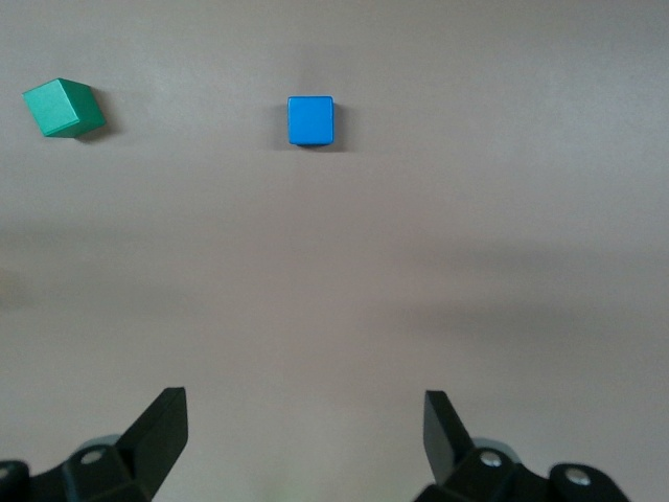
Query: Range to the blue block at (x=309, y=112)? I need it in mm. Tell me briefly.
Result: Roughly 436 mm.
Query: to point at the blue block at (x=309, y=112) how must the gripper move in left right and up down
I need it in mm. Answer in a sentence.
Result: I'd say 16 mm left and 178 mm up.
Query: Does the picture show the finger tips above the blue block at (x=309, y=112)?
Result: No.
